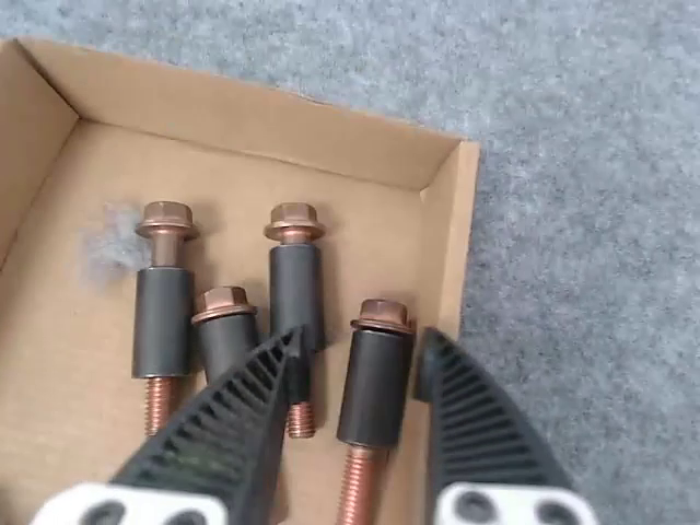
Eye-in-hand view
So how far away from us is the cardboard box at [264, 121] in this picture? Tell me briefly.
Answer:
Around 197 millimetres.
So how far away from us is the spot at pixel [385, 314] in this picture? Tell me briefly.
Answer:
Around 174 millimetres.
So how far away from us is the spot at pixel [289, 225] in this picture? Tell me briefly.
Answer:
Around 187 millimetres.
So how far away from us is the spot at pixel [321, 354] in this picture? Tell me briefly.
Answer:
Around 191 millimetres.
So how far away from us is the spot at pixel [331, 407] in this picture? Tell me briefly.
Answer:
Around 186 millimetres.
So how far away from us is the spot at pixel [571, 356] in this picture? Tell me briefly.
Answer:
Around 205 millimetres.
